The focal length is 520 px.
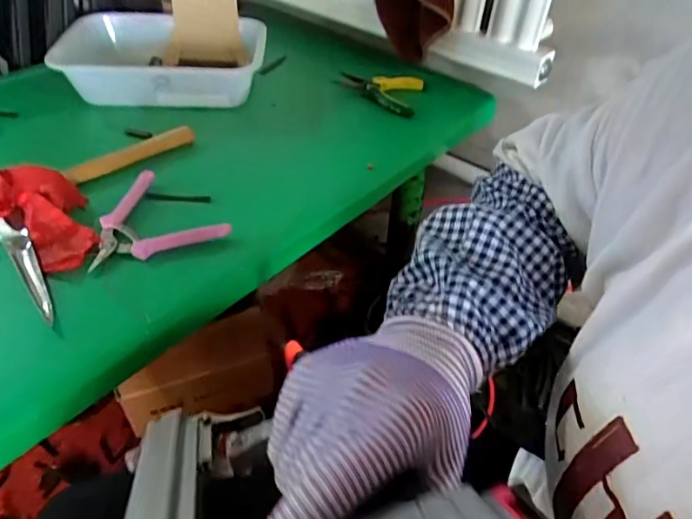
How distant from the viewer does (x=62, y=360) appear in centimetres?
45.9

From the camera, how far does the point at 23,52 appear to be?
83.7 centimetres

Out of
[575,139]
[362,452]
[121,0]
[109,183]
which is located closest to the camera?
[362,452]

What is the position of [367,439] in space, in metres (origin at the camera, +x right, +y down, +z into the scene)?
(0.009, 0.074, 0.216)

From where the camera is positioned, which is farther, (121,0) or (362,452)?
(121,0)

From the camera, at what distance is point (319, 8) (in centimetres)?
91.7

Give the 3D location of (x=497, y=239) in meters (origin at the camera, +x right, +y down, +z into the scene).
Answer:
(0.098, -0.013, 0.332)

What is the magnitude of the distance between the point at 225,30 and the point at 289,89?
0.162 metres

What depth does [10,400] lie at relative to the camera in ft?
1.426

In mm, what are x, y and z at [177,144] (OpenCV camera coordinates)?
(-209, -143, 660)

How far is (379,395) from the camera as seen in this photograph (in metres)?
0.235

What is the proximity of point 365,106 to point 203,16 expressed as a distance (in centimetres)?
29.4

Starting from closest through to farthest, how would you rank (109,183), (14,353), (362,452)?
(362,452), (14,353), (109,183)

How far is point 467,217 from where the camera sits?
1.133ft

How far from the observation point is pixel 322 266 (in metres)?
1.160

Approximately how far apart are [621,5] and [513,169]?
49.6 cm

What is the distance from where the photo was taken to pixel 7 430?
42.3cm

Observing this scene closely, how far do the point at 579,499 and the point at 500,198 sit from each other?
19.4cm

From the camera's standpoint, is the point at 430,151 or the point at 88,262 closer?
the point at 88,262

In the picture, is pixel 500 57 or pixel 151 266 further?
pixel 500 57

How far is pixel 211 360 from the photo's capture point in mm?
818

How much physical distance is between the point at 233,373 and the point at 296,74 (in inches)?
19.08

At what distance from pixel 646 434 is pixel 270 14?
1.059 m
